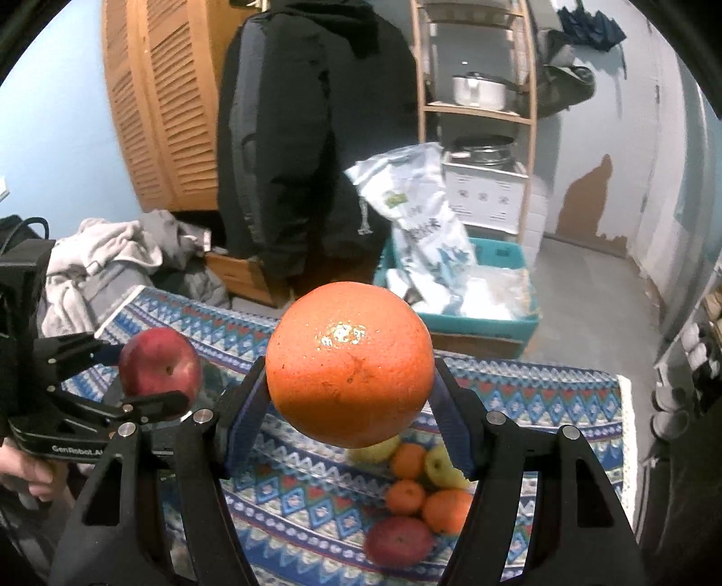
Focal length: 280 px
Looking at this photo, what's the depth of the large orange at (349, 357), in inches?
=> ~3.4 inches.
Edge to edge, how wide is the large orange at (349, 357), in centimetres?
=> ~6.1 centimetres.
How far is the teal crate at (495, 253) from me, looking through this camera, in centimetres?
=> ~64.1 centimetres.
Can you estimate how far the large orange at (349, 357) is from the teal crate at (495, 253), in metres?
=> ~0.679 metres.
